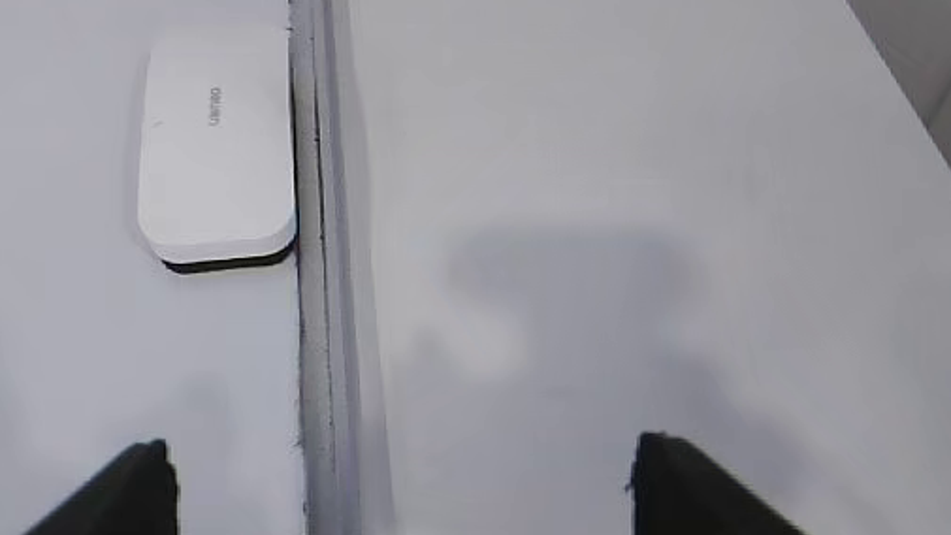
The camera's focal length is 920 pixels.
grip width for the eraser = 2.5 inches
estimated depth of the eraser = 15.0 inches
